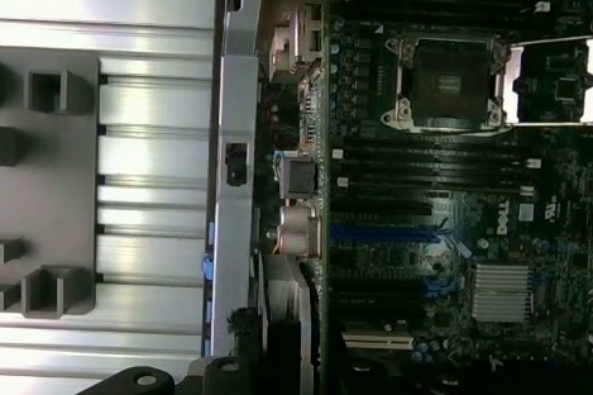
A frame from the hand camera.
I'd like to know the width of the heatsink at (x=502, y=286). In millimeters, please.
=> 45 mm.
